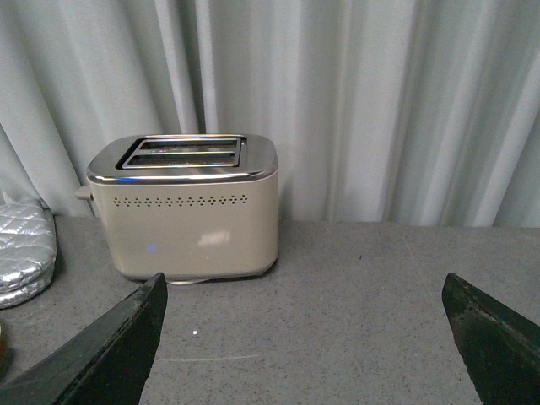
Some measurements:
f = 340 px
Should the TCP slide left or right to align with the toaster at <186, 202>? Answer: Left
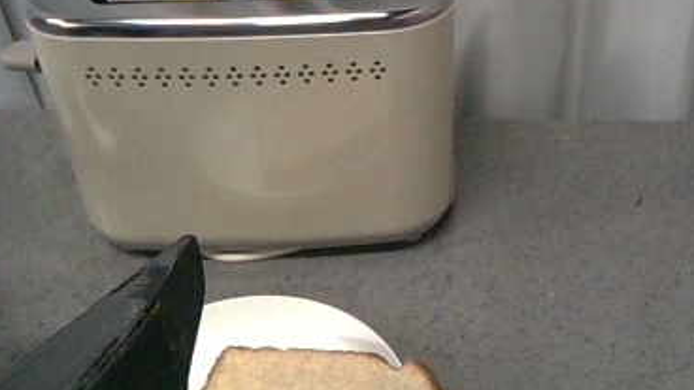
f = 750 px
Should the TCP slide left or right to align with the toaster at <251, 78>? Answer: Left
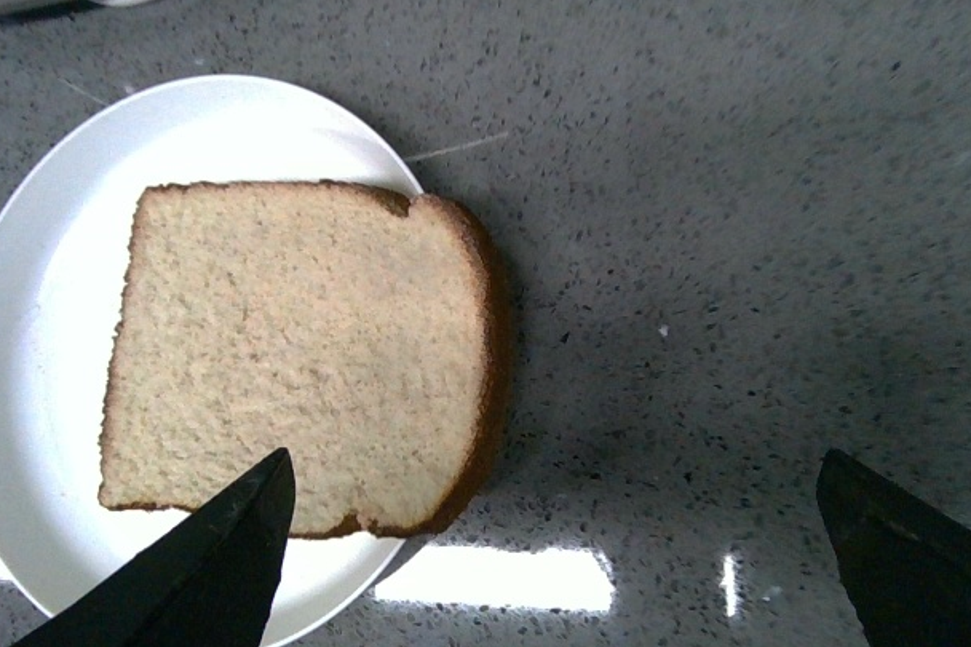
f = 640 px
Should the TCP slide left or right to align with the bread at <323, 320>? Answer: Left
